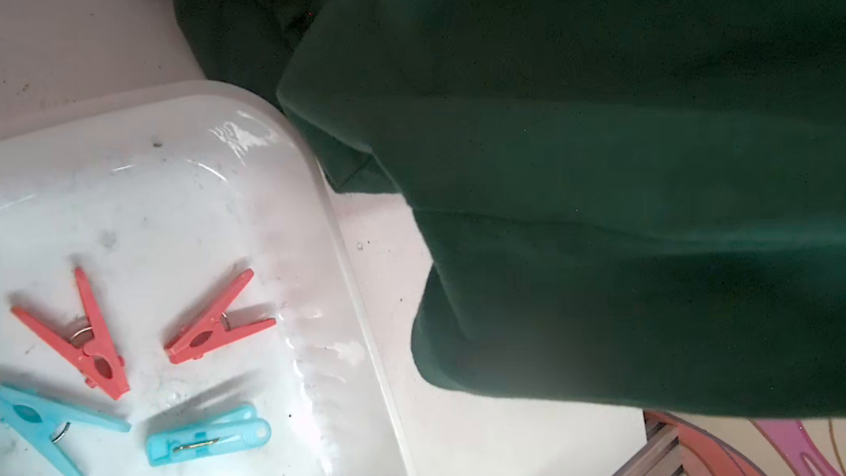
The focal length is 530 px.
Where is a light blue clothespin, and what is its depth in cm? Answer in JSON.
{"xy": [237, 430], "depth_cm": 25.4}
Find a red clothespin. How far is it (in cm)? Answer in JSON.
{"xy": [95, 358], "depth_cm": 23.9}
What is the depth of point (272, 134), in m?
0.231
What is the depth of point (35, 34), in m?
0.235
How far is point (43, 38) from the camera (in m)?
0.237
